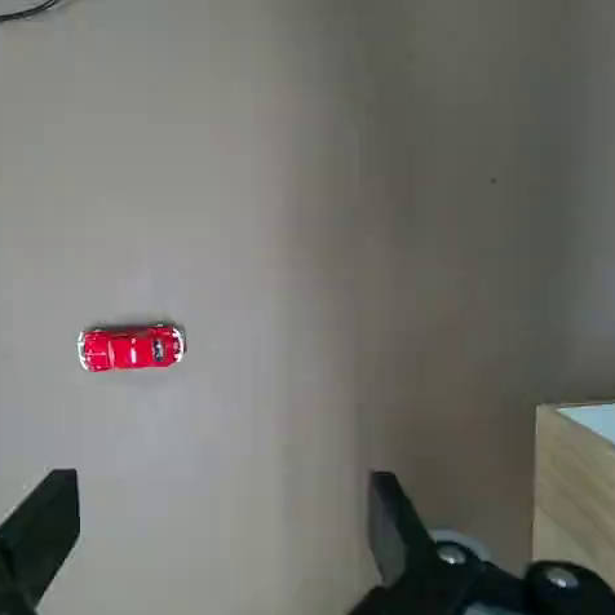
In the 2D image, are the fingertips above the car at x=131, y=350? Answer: no
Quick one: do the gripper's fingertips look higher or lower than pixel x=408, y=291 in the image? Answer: lower
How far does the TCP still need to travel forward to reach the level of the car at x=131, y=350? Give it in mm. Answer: 385
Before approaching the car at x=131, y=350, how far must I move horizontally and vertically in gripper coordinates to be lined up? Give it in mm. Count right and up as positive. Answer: -130, -35
